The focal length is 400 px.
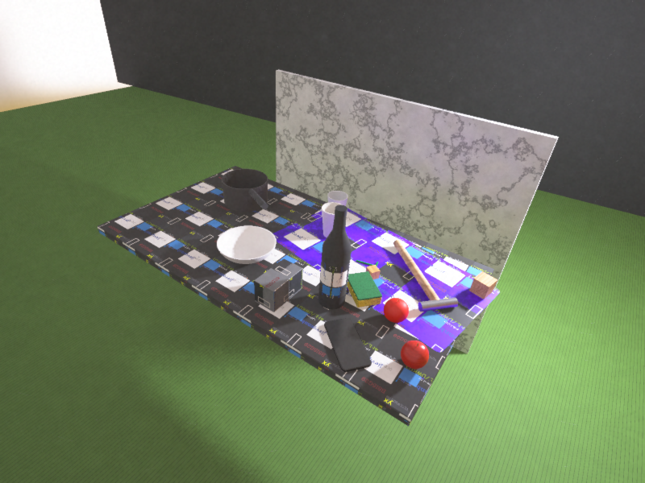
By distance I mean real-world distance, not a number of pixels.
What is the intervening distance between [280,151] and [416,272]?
1081mm

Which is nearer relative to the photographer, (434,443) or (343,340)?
(343,340)

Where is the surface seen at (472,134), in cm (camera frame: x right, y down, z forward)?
(53.6, -38.3, 144.0)

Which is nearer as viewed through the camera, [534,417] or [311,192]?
[534,417]

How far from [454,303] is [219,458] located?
3.311 ft

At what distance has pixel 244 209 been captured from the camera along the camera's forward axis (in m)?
1.48

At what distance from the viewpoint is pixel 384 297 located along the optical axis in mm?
1156

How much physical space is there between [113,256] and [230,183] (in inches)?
46.85

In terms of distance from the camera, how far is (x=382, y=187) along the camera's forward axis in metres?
1.76

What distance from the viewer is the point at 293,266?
1.12m

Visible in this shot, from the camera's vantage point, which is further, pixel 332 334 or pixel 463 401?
pixel 463 401

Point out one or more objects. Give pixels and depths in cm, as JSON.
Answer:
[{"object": "box", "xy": [278, 285], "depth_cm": 105.6}, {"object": "bottle", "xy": [335, 263], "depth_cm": 101.1}, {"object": "sponge", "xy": [364, 289], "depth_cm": 113.0}, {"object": "bowl", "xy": [246, 244], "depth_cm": 131.5}]

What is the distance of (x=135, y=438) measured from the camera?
148.4 cm

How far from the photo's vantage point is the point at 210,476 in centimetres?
139.4

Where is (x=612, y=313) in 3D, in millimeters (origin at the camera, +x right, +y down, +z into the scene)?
(1590, 396, 2204)

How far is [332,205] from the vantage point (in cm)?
137.8

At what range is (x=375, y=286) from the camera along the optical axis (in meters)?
1.14

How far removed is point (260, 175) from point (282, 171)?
1.675 ft
